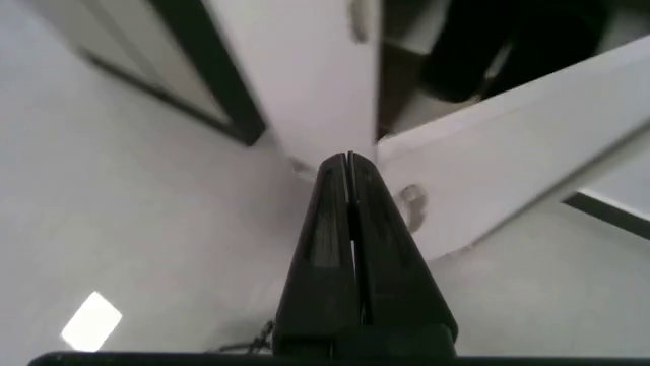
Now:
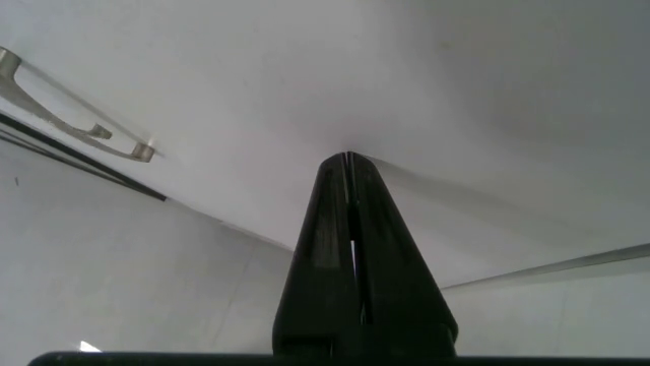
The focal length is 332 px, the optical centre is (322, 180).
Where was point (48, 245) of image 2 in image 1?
[144, 164]
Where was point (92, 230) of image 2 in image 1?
[184, 157]
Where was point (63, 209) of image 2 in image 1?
[160, 137]
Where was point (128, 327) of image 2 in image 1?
[207, 240]
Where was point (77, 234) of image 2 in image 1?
[170, 158]
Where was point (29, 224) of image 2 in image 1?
[130, 144]
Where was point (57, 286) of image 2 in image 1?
[149, 197]
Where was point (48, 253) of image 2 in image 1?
[143, 170]
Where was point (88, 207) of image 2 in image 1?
[182, 138]
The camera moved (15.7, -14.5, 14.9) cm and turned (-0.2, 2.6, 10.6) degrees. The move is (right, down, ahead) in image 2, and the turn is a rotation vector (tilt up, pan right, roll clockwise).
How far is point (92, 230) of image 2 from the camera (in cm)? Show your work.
Same point in image 1: (184, 157)
Lens distortion: small
Corrected for the turn = (184, 157) rotated by (0.2, -2.6, -10.6) degrees = (164, 183)
Disparity in x = 164 - 92 = 72 px
Pixels from centre = 164 - 322 = -158 px
Depth = (focal length * move right - pixels from centre * move ahead) / disparity = (332 * 15.7 - (-158) * 14.9) / 72 = (5212.4 - (-2354.2)) / 72 = 7566.6 / 72 = 105.1 cm
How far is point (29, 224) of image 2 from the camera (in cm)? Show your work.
Same point in image 1: (130, 144)
Lens distortion: small
Corrected for the turn = (130, 144) rotated by (0.2, -2.6, -10.6) degrees = (106, 180)
Disparity in x = 106 - 29 = 77 px
Pixels from centre = 106 - 322 = -216 px
Depth = (focal length * move right - pixels from centre * move ahead) / disparity = (332 * 15.7 - (-216) * 14.9) / 77 = (5212.4 - (-3218.4)) / 77 = 8430.8 / 77 = 109.5 cm
